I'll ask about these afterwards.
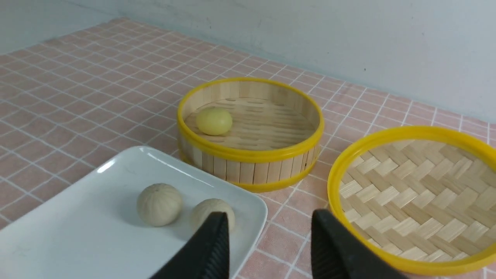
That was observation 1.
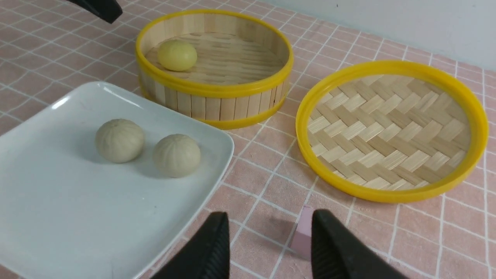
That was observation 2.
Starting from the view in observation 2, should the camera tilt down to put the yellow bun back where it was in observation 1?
no
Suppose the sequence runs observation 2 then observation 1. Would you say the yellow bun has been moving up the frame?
no
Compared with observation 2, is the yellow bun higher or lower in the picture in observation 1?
lower
